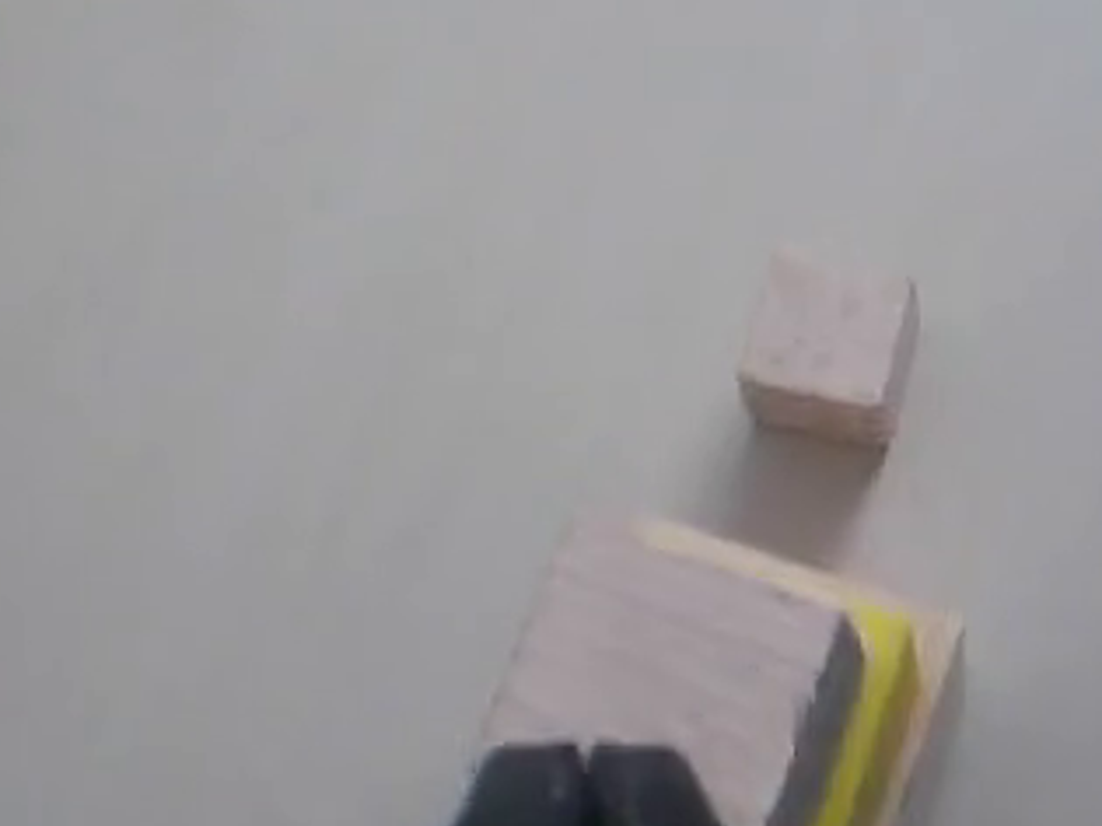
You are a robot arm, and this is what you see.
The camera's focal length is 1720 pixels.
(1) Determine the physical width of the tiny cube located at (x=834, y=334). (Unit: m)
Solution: roughly 0.043 metres
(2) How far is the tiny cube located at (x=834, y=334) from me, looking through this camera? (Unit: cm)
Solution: roughly 44.9 centimetres
